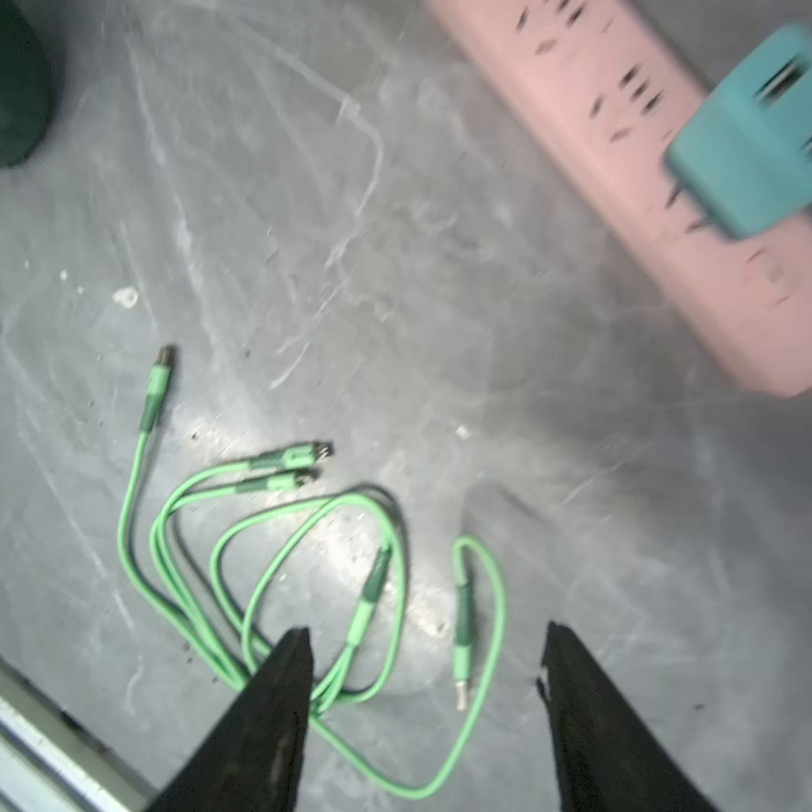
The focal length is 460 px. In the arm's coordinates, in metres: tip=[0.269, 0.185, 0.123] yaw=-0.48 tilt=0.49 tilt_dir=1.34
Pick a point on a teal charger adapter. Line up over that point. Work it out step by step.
Teal charger adapter: pixel (788, 125)
Where the gripper would land: (450, 514)
Gap right in the picture ≈ 0.094 m
Gap up in the picture ≈ 0.119 m
Picture right, in the arm's axes = (cos(yaw), sin(yaw)) = (cos(-0.48), sin(-0.48)) = (0.887, -0.462)
Picture up, in the arm's axes = (-sin(yaw), cos(yaw)) = (0.462, 0.887)
Move = gap right × picture right + gap up × picture up = 0.094 × (0.887, -0.462) + 0.119 × (0.462, 0.887) = (0.138, 0.062) m
Goal = tip + move = (0.269, 0.185) + (0.138, 0.062) = (0.407, 0.247) m
Length of the move = √(0.138² + 0.062²) = 0.151 m
Lined up before moving (within 0.02 m)? 0.151 ≥ 0.02, so no
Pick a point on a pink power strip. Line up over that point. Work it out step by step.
Pink power strip: pixel (779, 306)
Where the gripper would land: (450, 514)
Gap right in the picture ≈ 0.118 m
Gap up in the picture ≈ 0.081 m
Picture right, in the arm's axes = (cos(yaw), sin(yaw)) = (cos(-0.48), sin(-0.48)) = (0.887, -0.462)
Picture up, in the arm's axes = (-sin(yaw), cos(yaw)) = (0.462, 0.887)
Move = gap right × picture right + gap up × picture up = 0.118 × (0.887, -0.462) + 0.081 × (0.462, 0.887) = (0.142, 0.017) m
Goal = tip + move = (0.269, 0.185) + (0.142, 0.017) = (0.411, 0.202) m
Length of the move = √(0.142² + 0.017²) = 0.143 m
Lined up before moving (within 0.02 m)? 0.143 ≥ 0.02, so no
